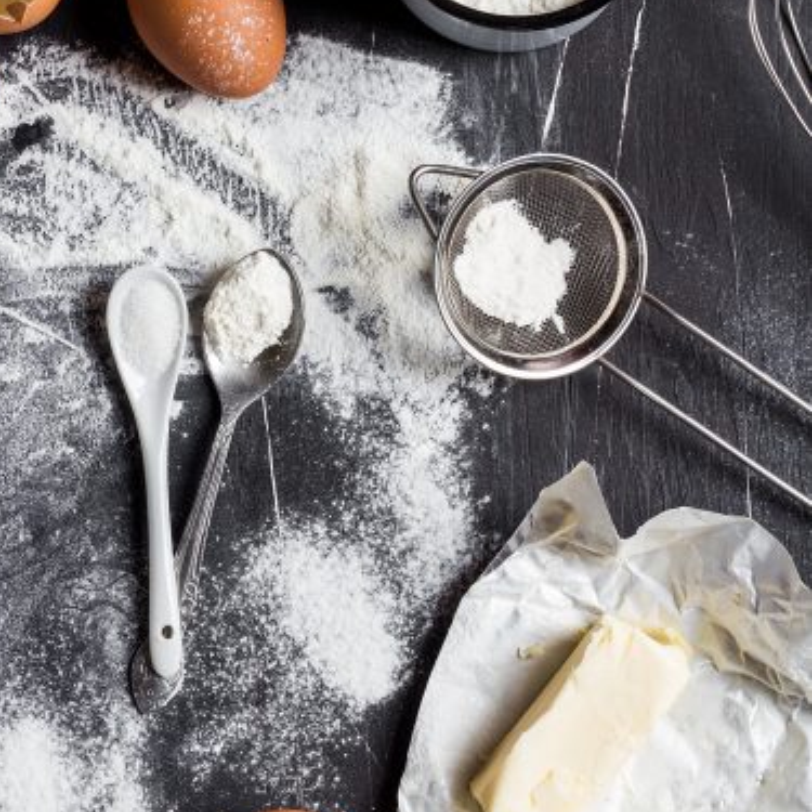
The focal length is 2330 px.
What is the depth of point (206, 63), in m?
0.676
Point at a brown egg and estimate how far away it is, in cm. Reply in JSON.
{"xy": [206, 7], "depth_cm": 67.0}
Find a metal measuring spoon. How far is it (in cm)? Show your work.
Pixel: (200, 520)
Edges: (139, 706), (282, 256)
Size in the image = sqrt((282 - 139)^2 + (706 - 256)^2) = 472 px
True size: about 14.1 cm
Depth = focal length * true size / size in the image = 2330 * 14.1 / 472 = 69.6 cm
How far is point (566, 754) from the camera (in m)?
0.669
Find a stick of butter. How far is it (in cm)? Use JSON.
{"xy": [581, 730], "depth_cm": 67.0}
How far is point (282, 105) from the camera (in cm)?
70.5
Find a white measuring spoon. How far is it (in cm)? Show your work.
Pixel: (150, 401)
Edges: (141, 267), (167, 678)
Size in the image = sqrt((167 - 141)^2 + (678 - 267)^2) = 412 px
True size: about 12.3 cm
Depth = focal length * true size / size in the image = 2330 * 12.3 / 412 = 69.6 cm
